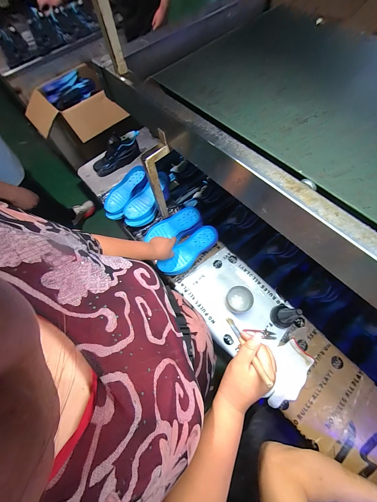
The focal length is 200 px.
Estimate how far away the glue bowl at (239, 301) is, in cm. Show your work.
Opposite edges: (225, 300), (253, 300)
Actual span ≈ 9.3 cm
Span in pixels = 253 - 225 = 28 px
Depth = focal length × actual span / span in pixels = 200 × 9.3 / 28 = 66.4 cm
